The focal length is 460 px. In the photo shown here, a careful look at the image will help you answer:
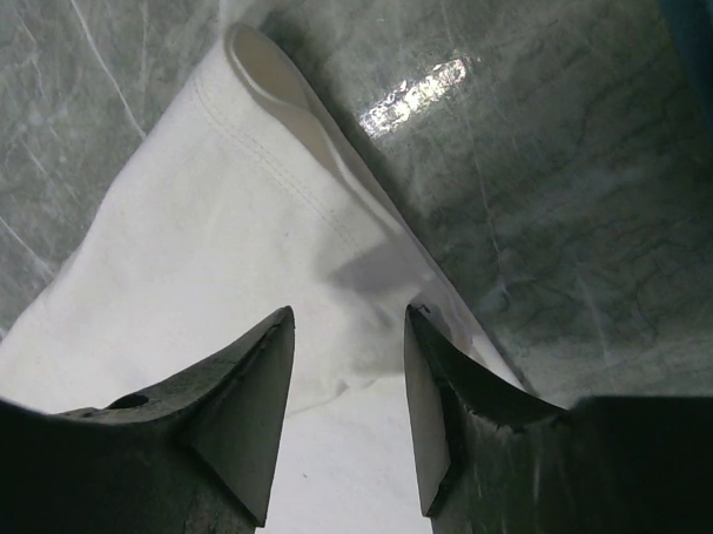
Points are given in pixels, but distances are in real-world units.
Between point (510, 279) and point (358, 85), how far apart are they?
7.0 centimetres

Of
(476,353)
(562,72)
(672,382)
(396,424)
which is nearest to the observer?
(562,72)

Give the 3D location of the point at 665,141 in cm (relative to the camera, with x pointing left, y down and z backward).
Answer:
(-6.9, -2.8, -10.0)

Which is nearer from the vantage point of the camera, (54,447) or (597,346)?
(54,447)

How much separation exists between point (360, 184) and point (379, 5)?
0.046m

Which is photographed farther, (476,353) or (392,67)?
(476,353)

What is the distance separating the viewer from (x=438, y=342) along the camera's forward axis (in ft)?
0.368

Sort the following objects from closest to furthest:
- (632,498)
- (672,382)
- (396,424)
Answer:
1. (632,498)
2. (672,382)
3. (396,424)

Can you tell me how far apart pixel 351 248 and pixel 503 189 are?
0.158 feet

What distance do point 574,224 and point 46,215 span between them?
237 mm

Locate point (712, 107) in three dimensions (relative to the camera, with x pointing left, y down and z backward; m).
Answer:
(-0.065, -0.029, -0.082)

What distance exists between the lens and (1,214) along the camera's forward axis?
0.247m

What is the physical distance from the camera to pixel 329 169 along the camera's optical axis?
0.423 ft

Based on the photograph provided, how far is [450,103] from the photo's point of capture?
4.63 inches

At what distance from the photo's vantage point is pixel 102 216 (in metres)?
0.176

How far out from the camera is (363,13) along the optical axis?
0.117 meters

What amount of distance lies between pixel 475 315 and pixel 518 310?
0.014 metres

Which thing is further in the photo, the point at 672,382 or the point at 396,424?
the point at 396,424

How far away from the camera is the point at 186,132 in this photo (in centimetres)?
13.7

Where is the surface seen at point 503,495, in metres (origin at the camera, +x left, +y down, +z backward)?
(-0.017, 0.027, -0.053)

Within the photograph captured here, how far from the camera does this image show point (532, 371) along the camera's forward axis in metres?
0.144

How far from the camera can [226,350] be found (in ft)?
0.356

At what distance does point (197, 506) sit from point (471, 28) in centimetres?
11.2
